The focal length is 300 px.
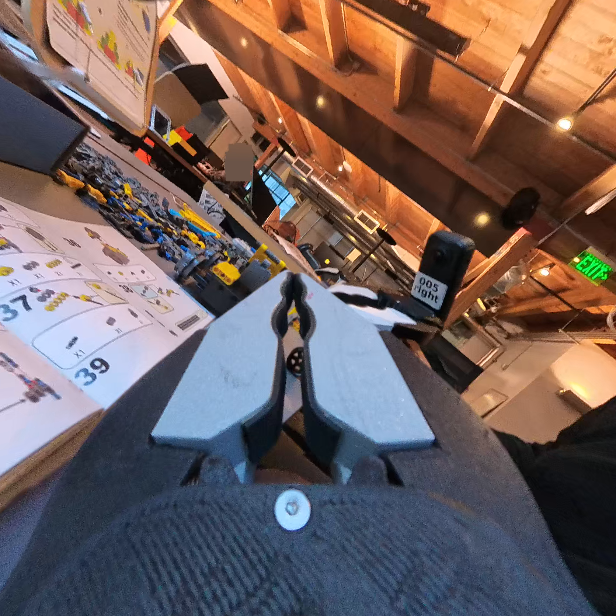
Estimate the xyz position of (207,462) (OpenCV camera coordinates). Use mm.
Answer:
(-21, 31, 60)

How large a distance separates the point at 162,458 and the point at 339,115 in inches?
217.24

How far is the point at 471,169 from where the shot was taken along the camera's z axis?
12.948 ft

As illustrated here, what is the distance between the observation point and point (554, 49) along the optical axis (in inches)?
101.21

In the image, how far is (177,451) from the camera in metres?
0.062

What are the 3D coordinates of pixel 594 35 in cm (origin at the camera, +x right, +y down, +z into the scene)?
(214.6, -205.7, 231.6)

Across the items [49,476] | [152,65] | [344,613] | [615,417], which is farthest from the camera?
[152,65]

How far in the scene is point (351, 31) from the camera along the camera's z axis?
406.1 cm

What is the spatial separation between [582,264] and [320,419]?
15.575 feet

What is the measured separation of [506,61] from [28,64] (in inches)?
161.54

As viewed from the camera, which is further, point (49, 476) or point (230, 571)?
point (49, 476)

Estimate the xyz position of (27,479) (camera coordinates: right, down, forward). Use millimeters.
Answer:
(-82, 50, 83)

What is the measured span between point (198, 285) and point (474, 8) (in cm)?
402.4

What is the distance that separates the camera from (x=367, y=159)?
448.3cm

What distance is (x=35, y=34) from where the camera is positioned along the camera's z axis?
0.335m

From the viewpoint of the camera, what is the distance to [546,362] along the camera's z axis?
4928mm

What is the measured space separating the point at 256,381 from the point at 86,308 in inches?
4.32

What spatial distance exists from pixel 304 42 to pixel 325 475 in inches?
245.42

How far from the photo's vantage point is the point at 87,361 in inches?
4.71

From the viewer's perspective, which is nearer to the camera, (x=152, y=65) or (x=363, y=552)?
(x=363, y=552)

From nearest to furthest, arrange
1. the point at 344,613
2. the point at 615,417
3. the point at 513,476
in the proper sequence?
1. the point at 344,613
2. the point at 513,476
3. the point at 615,417

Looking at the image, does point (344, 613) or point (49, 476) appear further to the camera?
point (49, 476)

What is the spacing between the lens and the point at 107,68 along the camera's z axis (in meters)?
0.467
